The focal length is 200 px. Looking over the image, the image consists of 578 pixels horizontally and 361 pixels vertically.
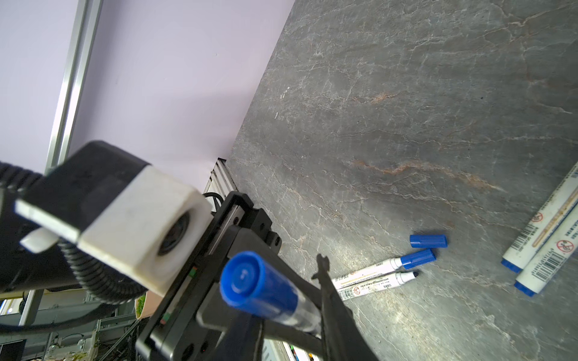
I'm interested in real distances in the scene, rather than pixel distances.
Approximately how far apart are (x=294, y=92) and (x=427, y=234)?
0.379 m

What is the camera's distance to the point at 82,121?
0.509 m

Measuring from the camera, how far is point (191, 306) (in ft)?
0.366

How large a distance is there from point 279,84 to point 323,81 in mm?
162

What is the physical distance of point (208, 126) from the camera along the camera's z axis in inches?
25.74

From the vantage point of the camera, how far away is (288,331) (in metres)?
0.104

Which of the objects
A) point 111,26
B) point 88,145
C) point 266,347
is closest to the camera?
point 88,145

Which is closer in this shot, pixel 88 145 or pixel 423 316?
pixel 88 145

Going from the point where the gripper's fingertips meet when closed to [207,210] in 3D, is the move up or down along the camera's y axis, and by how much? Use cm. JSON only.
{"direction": "up", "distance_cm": 3.5}

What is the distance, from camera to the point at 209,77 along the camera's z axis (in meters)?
0.587

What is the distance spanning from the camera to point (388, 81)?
0.310 m

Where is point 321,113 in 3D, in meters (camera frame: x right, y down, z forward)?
(0.058, -0.112, 0.402)

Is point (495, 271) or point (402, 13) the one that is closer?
point (495, 271)

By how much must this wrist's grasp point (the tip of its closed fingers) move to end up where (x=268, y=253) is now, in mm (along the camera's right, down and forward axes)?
(-14, -4, 33)

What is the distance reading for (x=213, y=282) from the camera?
0.118 meters

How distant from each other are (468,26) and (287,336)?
36.0cm

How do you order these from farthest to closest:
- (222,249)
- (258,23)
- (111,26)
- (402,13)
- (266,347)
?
(258,23), (111,26), (266,347), (402,13), (222,249)

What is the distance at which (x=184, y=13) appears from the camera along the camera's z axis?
0.498 meters

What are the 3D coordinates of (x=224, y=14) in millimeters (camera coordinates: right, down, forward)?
(-181, -393, 532)

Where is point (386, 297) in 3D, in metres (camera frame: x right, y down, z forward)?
(0.118, 0.144, 0.253)

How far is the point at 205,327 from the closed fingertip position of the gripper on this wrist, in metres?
0.064

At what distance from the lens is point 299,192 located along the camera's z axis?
40.3 cm

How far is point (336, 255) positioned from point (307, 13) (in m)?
0.532

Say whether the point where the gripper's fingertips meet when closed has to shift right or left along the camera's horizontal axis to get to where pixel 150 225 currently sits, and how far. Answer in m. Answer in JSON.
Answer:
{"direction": "left", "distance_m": 0.044}

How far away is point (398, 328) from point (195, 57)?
683 millimetres

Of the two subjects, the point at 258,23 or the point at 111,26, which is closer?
the point at 111,26

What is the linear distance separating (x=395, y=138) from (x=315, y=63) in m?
0.261
